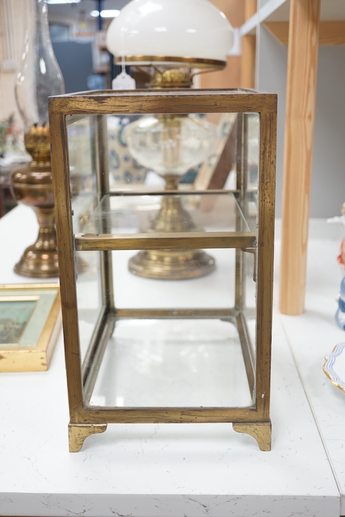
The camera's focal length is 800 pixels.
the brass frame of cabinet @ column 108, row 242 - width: 23.4 cm.
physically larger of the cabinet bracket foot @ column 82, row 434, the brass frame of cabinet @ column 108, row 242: The brass frame of cabinet.
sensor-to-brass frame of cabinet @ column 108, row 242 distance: 87.9 cm.
